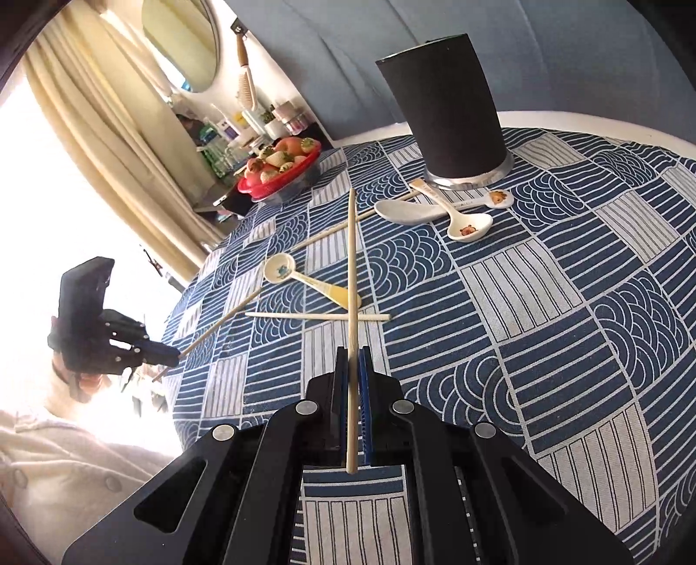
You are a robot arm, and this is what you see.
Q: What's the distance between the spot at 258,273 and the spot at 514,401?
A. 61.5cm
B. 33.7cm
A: B
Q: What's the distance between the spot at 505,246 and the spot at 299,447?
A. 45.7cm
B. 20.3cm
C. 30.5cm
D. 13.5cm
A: B
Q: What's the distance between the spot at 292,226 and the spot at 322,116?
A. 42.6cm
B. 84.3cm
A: A
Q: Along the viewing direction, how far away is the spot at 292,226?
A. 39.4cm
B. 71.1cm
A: A
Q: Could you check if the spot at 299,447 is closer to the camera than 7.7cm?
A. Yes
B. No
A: A
